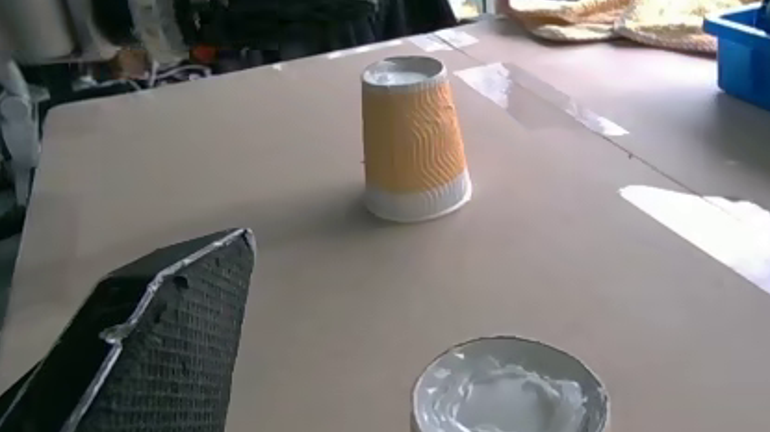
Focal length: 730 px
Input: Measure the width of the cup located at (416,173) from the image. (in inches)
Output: 2.3
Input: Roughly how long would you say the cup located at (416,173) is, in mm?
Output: 102
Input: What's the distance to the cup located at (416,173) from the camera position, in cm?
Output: 44.0
